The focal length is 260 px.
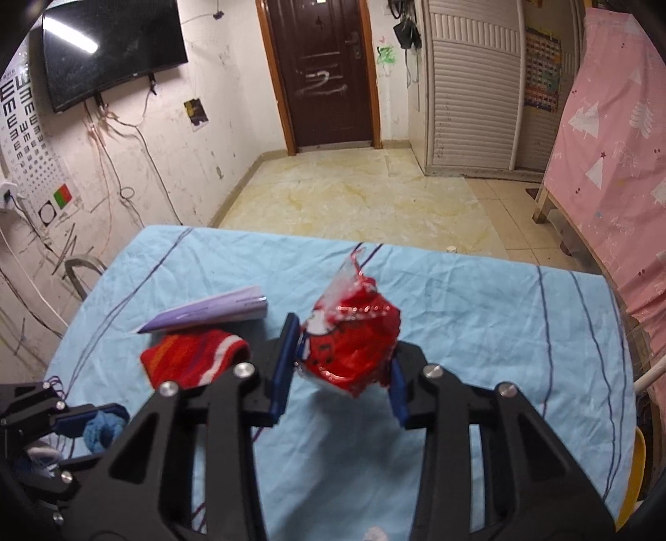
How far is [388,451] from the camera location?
106mm

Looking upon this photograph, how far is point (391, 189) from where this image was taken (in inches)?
65.99

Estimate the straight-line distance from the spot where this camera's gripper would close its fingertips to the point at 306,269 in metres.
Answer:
0.09

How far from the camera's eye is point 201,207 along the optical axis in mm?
1456

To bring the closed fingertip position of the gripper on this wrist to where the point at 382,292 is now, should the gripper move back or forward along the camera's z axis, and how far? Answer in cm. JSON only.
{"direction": "forward", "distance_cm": 5.0}

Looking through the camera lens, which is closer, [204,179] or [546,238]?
[546,238]

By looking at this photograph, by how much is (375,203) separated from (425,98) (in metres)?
0.81

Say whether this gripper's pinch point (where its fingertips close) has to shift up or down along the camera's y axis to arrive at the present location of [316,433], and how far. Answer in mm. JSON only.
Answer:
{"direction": "down", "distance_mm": 57}

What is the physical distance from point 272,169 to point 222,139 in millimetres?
596

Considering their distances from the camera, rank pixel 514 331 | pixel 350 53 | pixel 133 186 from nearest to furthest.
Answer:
pixel 514 331
pixel 133 186
pixel 350 53

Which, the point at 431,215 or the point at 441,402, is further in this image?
the point at 431,215

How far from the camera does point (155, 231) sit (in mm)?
286

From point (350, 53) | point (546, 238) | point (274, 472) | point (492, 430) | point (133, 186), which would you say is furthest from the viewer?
point (350, 53)

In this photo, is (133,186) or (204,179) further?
(204,179)

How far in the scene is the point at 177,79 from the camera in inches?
39.93

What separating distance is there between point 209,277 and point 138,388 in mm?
120

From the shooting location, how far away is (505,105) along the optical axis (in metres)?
1.25

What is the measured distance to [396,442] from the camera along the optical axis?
10.9cm

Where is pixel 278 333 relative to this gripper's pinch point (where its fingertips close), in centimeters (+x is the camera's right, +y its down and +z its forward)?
(-4.1, 1.1, 3.8)

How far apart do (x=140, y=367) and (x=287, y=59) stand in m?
2.42

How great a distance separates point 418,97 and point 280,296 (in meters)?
1.89

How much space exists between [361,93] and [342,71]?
265 millimetres

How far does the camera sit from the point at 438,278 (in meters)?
0.18

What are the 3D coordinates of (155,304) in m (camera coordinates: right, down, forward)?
(-0.173, 0.040, 0.198)

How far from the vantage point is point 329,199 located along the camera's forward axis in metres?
1.67

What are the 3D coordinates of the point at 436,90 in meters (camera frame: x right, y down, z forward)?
(0.641, -1.109, 1.296)

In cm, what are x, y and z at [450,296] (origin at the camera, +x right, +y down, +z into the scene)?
(7.9, 2.4, 16.7)
